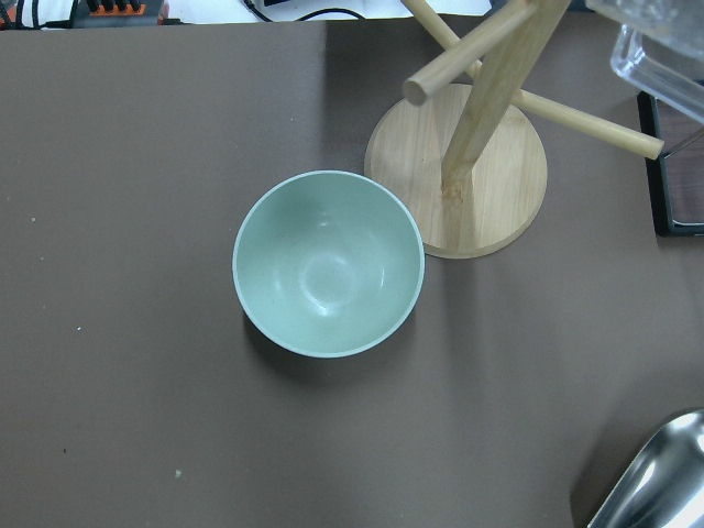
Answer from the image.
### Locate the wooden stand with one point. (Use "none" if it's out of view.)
[457, 165]

